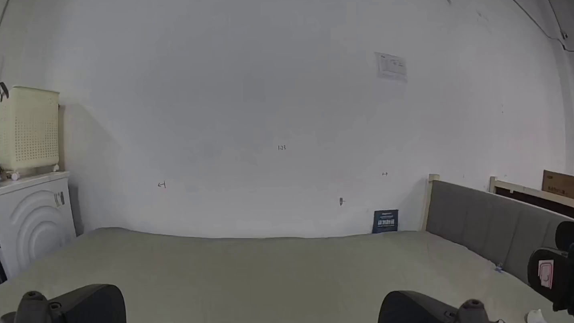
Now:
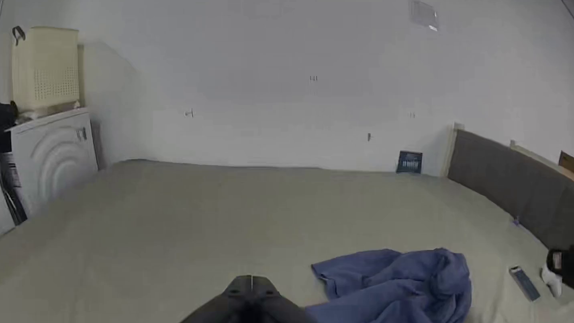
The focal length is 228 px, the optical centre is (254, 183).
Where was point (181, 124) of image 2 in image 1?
[155, 195]
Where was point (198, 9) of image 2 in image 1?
[170, 80]
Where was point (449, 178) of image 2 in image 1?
[427, 231]
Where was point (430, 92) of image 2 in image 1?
[402, 148]
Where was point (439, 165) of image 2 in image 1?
[416, 219]
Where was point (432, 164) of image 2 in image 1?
[408, 220]
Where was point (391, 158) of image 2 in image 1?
[365, 220]
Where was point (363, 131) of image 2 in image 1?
[335, 196]
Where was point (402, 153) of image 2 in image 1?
[377, 213]
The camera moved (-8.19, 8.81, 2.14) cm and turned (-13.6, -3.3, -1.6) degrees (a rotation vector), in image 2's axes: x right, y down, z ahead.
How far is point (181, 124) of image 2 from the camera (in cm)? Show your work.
Same point in image 1: (155, 195)
Lens distortion: too large to triangulate
Estimated depth ≈ 117.5 cm
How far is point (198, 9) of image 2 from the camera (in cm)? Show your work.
Same point in image 1: (170, 80)
Lens distortion: too large to triangulate
Estimated depth ≈ 93.5 cm
